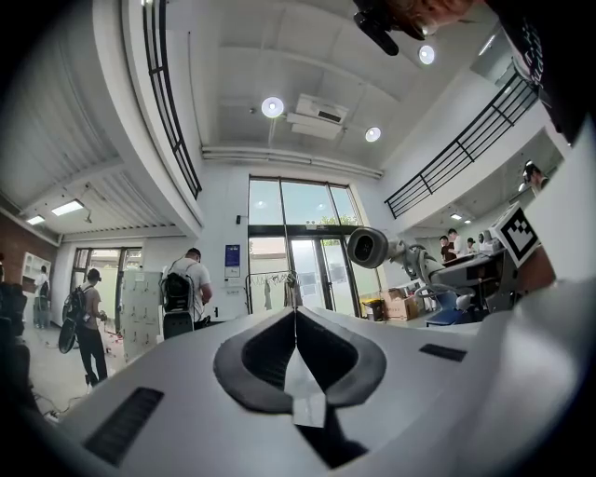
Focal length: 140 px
Operator: Which one is closer to the lens, point (x=165, y=203) or point (x=330, y=274), in this image?
Robot: point (x=165, y=203)
Operator: How far off is point (x=324, y=258) from whoever took this picture?
Robot: about 3.37 m
Operator: Ranking point (x=314, y=289) and point (x=213, y=313) by distance from the camera, which comes out farther?
Robot: point (x=314, y=289)
Operator: Distance, point (x=213, y=313) to point (x=324, y=258)?
Robot: about 2.63 m
Operator: Estimate the distance from the camera to point (x=223, y=189).
Robot: about 3.10 m
Operator: Tell me how far into the scene point (x=259, y=246) sits, measured from the camera.
Robot: about 3.02 m
